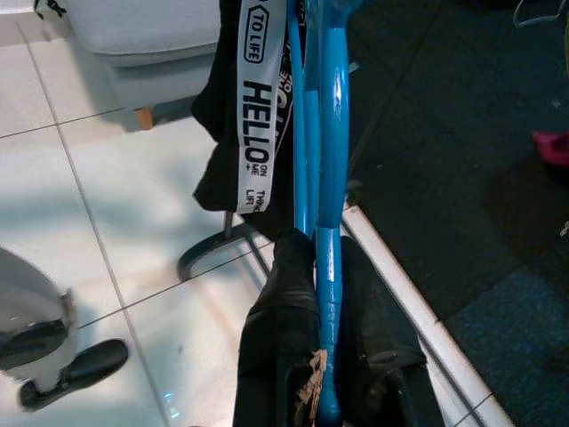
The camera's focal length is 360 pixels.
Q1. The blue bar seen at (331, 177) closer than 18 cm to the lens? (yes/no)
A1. yes

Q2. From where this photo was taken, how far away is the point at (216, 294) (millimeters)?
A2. 788

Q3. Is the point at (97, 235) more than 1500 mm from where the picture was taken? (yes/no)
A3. no

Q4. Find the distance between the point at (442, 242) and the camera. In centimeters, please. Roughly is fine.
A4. 93

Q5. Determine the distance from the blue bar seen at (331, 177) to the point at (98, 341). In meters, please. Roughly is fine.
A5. 0.78

